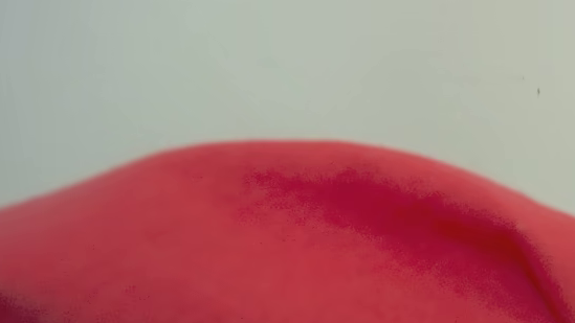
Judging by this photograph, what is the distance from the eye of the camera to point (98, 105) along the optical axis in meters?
0.51

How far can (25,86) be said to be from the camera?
1.652 feet

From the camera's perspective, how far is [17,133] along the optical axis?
510 mm

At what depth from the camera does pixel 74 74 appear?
0.50 meters

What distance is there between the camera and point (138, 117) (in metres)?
0.51

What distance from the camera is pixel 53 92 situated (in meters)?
0.50

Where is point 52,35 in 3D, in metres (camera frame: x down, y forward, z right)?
(-0.100, 0.496, -0.182)

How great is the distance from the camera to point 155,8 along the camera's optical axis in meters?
0.49

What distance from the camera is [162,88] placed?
504mm

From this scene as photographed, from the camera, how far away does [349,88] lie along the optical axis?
508 millimetres
